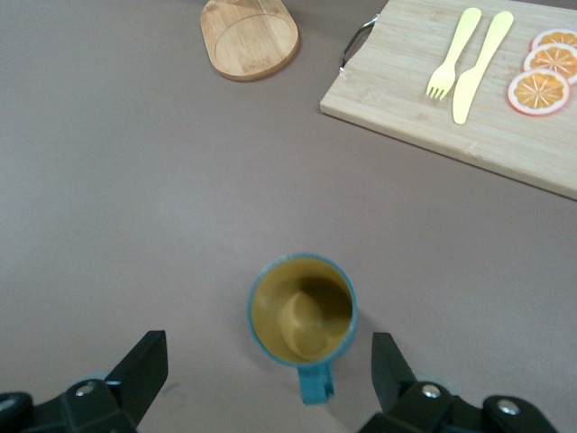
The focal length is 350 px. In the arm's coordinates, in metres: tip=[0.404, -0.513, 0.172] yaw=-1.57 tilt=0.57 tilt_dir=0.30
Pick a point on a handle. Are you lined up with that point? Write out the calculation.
Handle: at (315, 378)
Going straight down, the gripper lands at: (301, 364)
Gap right in the picture ≈ 0.008 m
Gap up in the picture ≈ -0.009 m
Picture right, in the arm's axes = (cos(yaw), sin(yaw)) = (cos(-1.57), sin(-1.57)) = (0.001, -1.000)
Picture up, in the arm's axes = (-sin(yaw), cos(yaw)) = (1.000, 0.001)
Move = gap right × picture right + gap up × picture up = 0.008 × (0.001, -1.000) + (-0.009) × (1.000, 0.001) = (-0.009, -0.008) m
Target = tip + move = (0.404, -0.513) + (-0.009, -0.008) = (0.395, -0.521) m
Distance to move = √((-0.009)² + (-0.008)²) = 0.012 m
Lined up (within 0.02 m)? 0.012 < 0.02, so yes
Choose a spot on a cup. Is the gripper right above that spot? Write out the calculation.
Cup: at (303, 313)
Going straight down, the gripper lands at: (301, 364)
Gap right in the picture ≈ -0.013 m
Gap up in the picture ≈ 0.053 m
Picture right, in the arm's axes = (cos(yaw), sin(yaw)) = (cos(-1.57), sin(-1.57)) = (0.001, -1.000)
Picture up, in the arm's axes = (-sin(yaw), cos(yaw)) = (1.000, 0.001)
Move = gap right × picture right + gap up × picture up = -0.013 × (0.001, -1.000) + 0.053 × (1.000, 0.001) = (0.053, 0.013) m
Target = tip + move = (0.404, -0.513) + (0.053, 0.013) = (0.457, -0.500) m
Distance to move = √(0.053² + 0.013²) = 0.055 m
Lined up (within 0.02 m)? 0.055 ≥ 0.02, so no
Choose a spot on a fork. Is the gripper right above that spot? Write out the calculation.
Fork: at (442, 81)
Going straight down, the gripper lands at: (301, 364)
Gap right in the picture ≈ 0.163 m
Gap up in the picture ≈ 0.305 m
Picture right, in the arm's axes = (cos(yaw), sin(yaw)) = (cos(-1.57), sin(-1.57)) = (0.001, -1.000)
Picture up, in the arm's axes = (-sin(yaw), cos(yaw)) = (1.000, 0.001)
Move = gap right × picture right + gap up × picture up = 0.163 × (0.001, -1.000) + 0.305 × (1.000, 0.001) = (0.305, -0.163) m
Target = tip + move = (0.404, -0.513) + (0.305, -0.163) = (0.709, -0.676) m
Distance to move = √(0.305² + (-0.163)²) = 0.346 m
Lined up (within 0.02 m)? 0.346 ≥ 0.02, so no
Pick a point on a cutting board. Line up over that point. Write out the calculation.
Cutting board: at (377, 94)
Going straight down, the gripper lands at: (301, 364)
Gap right in the picture ≈ 0.089 m
Gap up in the picture ≈ 0.306 m
Picture right, in the arm's axes = (cos(yaw), sin(yaw)) = (cos(-1.57), sin(-1.57)) = (0.001, -1.000)
Picture up, in the arm's axes = (-sin(yaw), cos(yaw)) = (1.000, 0.001)
Move = gap right × picture right + gap up × picture up = 0.089 × (0.001, -1.000) + 0.306 × (1.000, 0.001) = (0.306, -0.089) m
Target = tip + move = (0.404, -0.513) + (0.306, -0.089) = (0.710, -0.602) m
Distance to move = √(0.306² + (-0.089)²) = 0.319 m
Lined up before the move (within 0.02 m)? 0.319 ≥ 0.02, so no
